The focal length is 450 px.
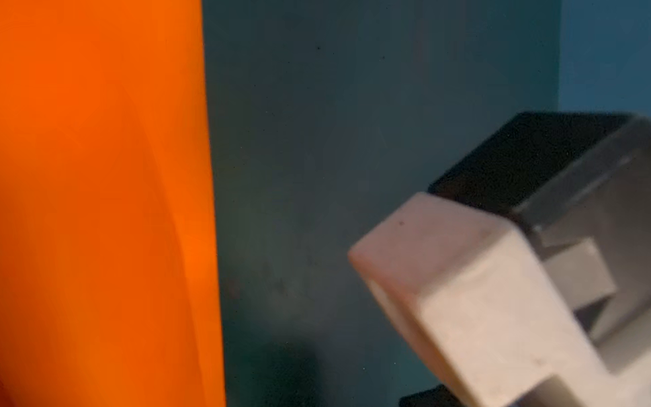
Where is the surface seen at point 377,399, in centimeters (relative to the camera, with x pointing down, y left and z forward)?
(7.1, -1.8, 17.8)

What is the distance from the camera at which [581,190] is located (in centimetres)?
8.1

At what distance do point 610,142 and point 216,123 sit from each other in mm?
70

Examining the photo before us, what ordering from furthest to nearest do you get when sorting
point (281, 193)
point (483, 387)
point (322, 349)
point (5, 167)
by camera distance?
point (322, 349)
point (281, 193)
point (483, 387)
point (5, 167)

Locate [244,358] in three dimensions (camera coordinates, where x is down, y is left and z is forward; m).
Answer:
(0.037, 0.021, 0.110)

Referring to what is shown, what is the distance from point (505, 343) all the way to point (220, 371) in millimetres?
55

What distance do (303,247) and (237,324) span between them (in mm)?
32

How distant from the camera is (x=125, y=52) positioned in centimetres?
7.0

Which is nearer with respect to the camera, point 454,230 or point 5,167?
point 5,167

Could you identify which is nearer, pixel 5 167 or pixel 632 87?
pixel 5 167

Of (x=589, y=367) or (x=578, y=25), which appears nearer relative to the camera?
(x=589, y=367)

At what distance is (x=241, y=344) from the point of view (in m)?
0.110

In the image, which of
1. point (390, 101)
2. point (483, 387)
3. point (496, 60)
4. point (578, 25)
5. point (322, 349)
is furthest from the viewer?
point (578, 25)

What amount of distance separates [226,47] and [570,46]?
46.3cm

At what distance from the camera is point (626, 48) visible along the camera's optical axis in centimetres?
47.9

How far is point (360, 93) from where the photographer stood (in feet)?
0.512

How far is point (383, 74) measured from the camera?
0.557 ft

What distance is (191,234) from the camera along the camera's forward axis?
3.21 inches

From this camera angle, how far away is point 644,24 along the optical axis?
18.57 inches

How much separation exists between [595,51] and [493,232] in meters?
0.473

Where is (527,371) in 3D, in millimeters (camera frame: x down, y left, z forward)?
(25, -30, 78)

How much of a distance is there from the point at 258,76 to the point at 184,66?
1.25 inches

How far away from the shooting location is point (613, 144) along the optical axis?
83 millimetres
